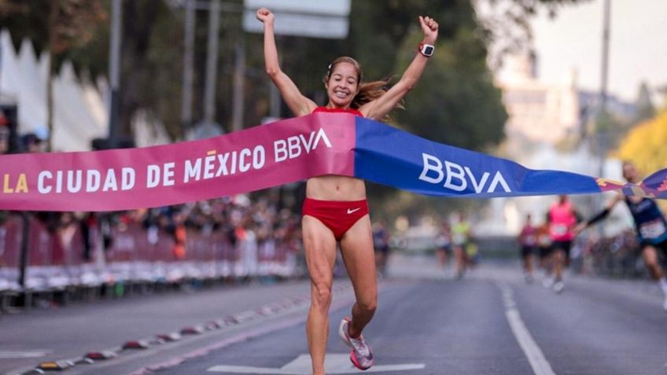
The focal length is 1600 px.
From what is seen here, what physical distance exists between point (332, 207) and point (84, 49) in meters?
42.1

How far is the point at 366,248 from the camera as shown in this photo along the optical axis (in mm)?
10078

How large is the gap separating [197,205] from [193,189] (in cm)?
2319

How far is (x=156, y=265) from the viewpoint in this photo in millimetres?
30453

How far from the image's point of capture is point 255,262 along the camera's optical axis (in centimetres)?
4016

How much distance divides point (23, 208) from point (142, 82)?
151 feet

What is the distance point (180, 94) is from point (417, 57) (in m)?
52.6

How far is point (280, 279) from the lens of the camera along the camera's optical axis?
44.9 m

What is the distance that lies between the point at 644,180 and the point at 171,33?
4433 centimetres

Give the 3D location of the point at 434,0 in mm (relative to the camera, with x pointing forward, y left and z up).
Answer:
(46562, -2940, 5446)

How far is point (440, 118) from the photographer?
76625 mm

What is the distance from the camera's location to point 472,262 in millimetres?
60250

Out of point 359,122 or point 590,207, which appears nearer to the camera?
point 359,122

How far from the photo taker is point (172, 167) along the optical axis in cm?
1102

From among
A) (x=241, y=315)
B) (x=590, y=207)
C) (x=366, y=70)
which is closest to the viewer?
(x=241, y=315)

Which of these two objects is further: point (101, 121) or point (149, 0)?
point (101, 121)

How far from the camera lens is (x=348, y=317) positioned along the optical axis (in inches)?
439

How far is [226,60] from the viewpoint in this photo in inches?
2266

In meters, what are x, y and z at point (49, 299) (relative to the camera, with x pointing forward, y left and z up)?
(24.56, 4.35, -1.71)

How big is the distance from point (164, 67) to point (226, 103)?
532cm

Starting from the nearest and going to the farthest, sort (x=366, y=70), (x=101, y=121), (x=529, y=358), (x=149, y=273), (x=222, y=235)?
(x=529, y=358) → (x=149, y=273) → (x=222, y=235) → (x=366, y=70) → (x=101, y=121)

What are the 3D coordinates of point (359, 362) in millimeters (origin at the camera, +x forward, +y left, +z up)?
(10922, -180, -1197)

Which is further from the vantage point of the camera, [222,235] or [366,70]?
[366,70]
